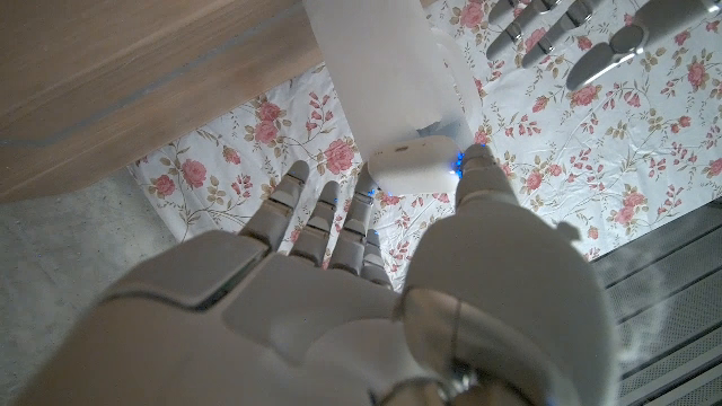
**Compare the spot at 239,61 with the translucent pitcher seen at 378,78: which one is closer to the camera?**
The translucent pitcher seen at 378,78 is nearer the lens.

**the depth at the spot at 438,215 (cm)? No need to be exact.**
Close to 76 cm.

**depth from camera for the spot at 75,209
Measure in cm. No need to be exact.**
About 58 cm from the camera.

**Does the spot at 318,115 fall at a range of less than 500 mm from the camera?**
no

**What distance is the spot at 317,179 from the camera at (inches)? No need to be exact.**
Somewhere near 28 in.

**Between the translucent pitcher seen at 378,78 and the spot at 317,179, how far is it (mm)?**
That's roughly 430 mm.

